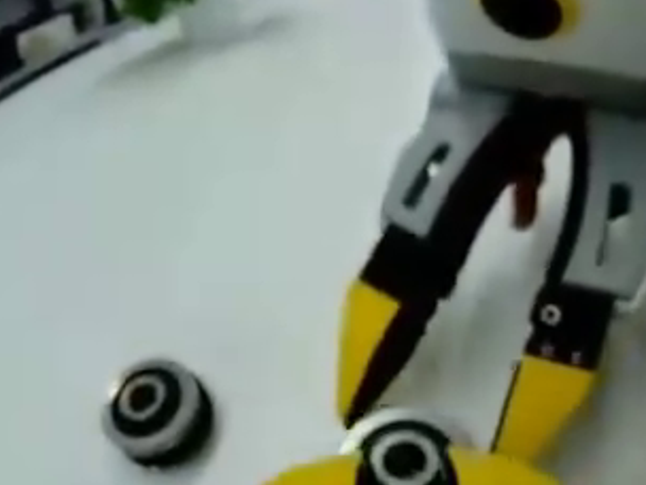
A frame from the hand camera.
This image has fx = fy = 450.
Next: the point at (434,383) or the point at (47,62), which is closer to the camera?
(A) the point at (47,62)
(B) the point at (434,383)
B
What's the spatial distance between the point at (434,383) and the point at (47,62)?
(A) 242.0 centimetres
(B) 130.3 centimetres
A
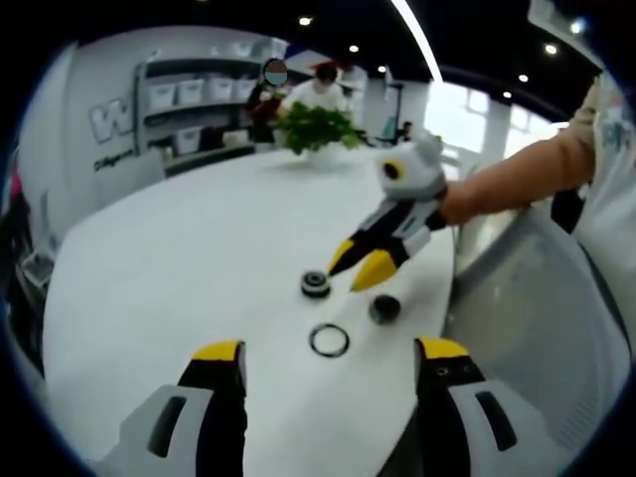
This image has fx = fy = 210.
Next: the point at (197,303) or the point at (233,129), which is closer to the camera?
(A) the point at (233,129)
(B) the point at (197,303)
B
What's the spatial distance between the point at (280,178) and the point at (460,373)?
(A) 164.2 centimetres
(B) 730.1 centimetres
(C) 77.9 centimetres
(D) 346.2 centimetres
C
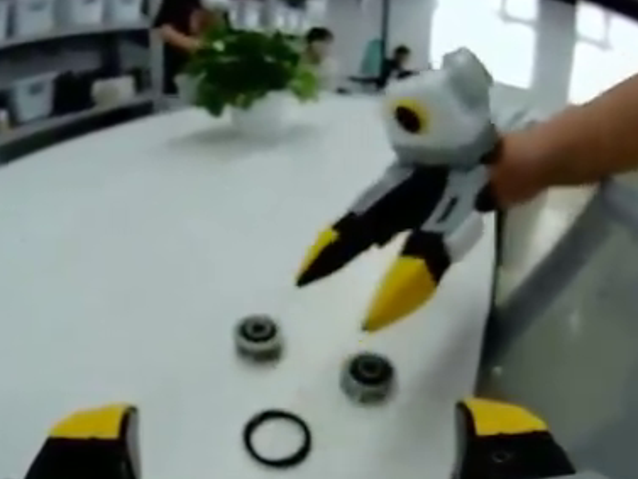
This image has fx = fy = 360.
Next: the point at (527,46) or the point at (143,244), which is closer to the camera?
(A) the point at (143,244)
(B) the point at (527,46)
A
What's the spatial distance between the point at (21,181) and the point at (527,46)?
(A) 546.0 centimetres
(B) 1061.8 centimetres
A
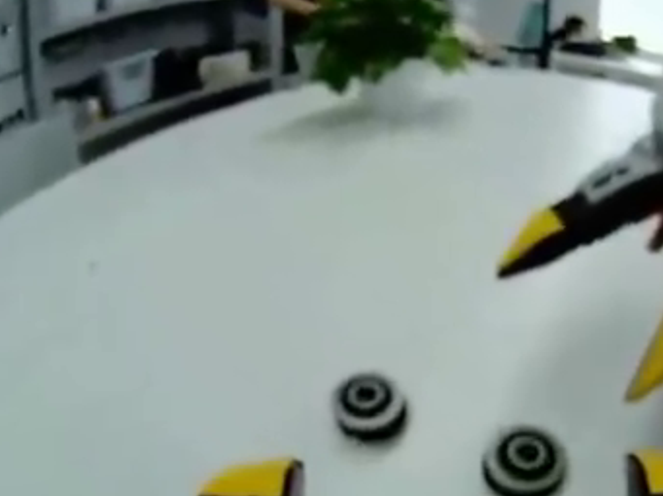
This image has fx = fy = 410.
Next: the point at (127,222) or the point at (650,473), which is closer to the camera?
(A) the point at (650,473)
(B) the point at (127,222)
A
What's the spatial distance between the point at (485,166) and the point at (127,222)?
(A) 149.6 centimetres
(B) 51.9 centimetres
(C) 88.1 centimetres
B
